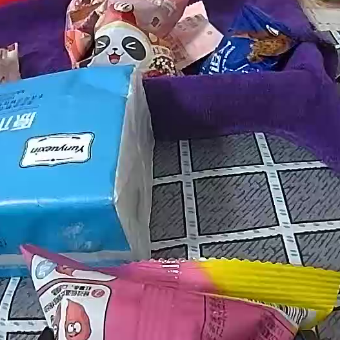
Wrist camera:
Q: Say which is more distant from the camera: pixel [302, 135] or pixel [97, 282].
A) pixel [302, 135]
B) pixel [97, 282]
A: A) pixel [302, 135]
Q: How far apart, point to point, are the panda packet located at [119, 46] and pixel [50, 209]?
A) 12.9 centimetres
B) 20.7 centimetres
A: A) 12.9 centimetres
Q: How far from the camera would you say the panda packet located at [119, 46] is?
A) 38.3 centimetres
B) 65.4 centimetres
C) 22.5 centimetres
D) 13.2 centimetres
A: C) 22.5 centimetres
Q: distance from camera to pixel [276, 21]?
A) 23.2 centimetres
B) 11.8 centimetres
A: A) 23.2 centimetres
Q: Is pixel [50, 209] more distant from the camera than 26 centimetres?
A) No
B) Yes
A: A) No
Q: Say which is more distant from the camera: pixel [19, 331] or pixel [162, 43].
A) pixel [162, 43]
B) pixel [19, 331]
A: A) pixel [162, 43]
